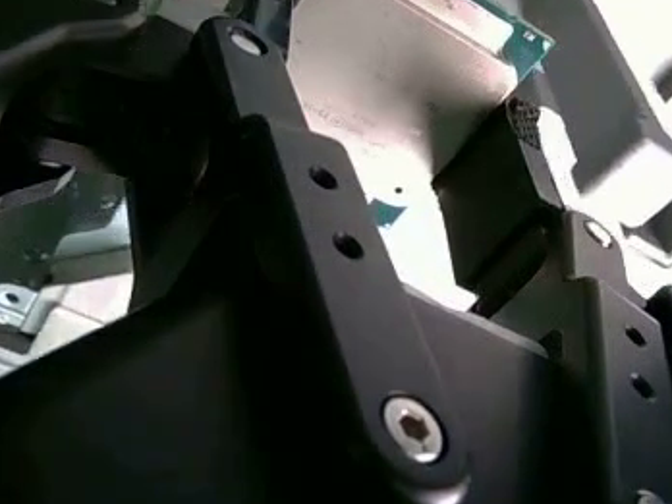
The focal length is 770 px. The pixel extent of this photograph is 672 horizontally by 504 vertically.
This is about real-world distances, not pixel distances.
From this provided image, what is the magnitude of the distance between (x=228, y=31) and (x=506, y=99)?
0.225 ft

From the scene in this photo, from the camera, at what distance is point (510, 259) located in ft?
0.461

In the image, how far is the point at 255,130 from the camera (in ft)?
0.302

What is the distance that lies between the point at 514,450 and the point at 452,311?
0.020m

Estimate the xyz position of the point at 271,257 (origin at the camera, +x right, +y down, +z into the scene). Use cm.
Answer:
(-0.7, 0.1, 8.3)

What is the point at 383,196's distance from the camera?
0.166 metres

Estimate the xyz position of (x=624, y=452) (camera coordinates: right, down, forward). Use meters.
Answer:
(0.031, 0.022, 0.083)

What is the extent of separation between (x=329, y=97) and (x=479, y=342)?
2.82 inches

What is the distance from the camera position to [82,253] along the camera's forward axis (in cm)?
43.9

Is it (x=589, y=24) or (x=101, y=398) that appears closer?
(x=101, y=398)

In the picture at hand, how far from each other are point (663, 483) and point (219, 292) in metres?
0.052

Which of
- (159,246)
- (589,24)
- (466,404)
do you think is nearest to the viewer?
(466,404)

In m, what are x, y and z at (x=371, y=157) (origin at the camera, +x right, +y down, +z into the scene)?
(0.007, -0.020, 0.160)

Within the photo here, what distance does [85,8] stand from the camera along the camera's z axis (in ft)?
0.330

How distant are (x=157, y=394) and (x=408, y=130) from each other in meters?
0.102

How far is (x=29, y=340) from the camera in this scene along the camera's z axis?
19.34 inches

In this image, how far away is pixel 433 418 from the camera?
0.234 ft

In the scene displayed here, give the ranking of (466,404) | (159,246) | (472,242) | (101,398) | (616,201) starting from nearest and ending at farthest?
(101,398) → (466,404) → (159,246) → (472,242) → (616,201)

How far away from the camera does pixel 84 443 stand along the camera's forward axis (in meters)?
0.062

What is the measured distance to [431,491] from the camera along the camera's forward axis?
2.56 inches

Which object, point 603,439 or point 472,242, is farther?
point 472,242

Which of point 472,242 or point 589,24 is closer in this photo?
point 472,242

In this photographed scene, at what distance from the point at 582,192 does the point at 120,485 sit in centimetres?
22.2
